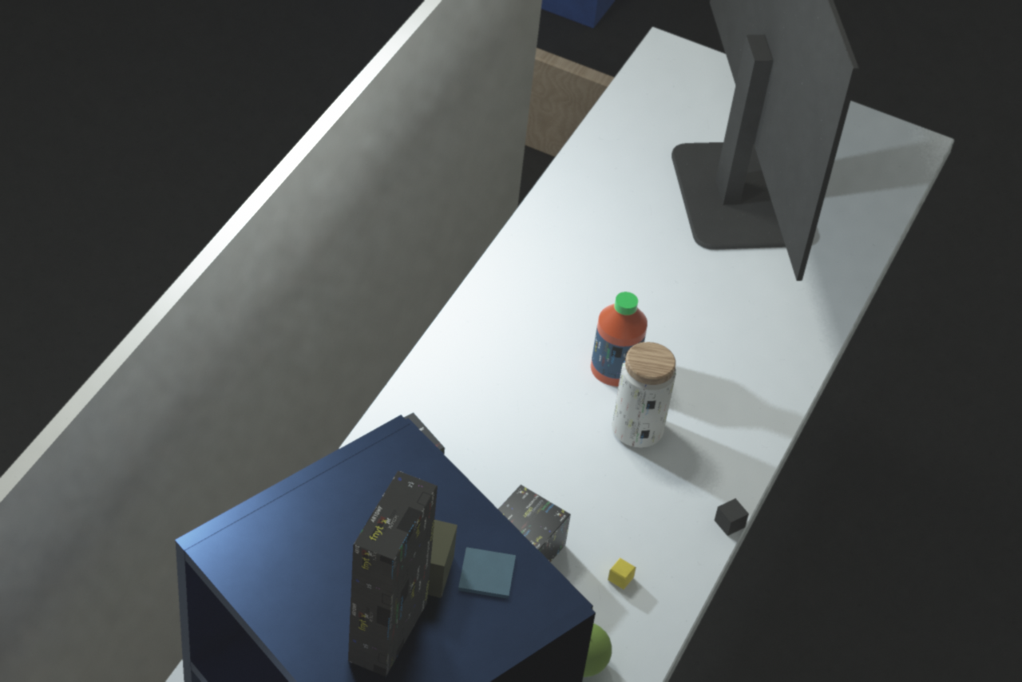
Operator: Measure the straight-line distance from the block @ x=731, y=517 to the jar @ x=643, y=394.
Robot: 0.19 m
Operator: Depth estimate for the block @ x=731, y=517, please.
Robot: 2.56 m
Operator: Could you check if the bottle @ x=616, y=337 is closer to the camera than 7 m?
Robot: yes
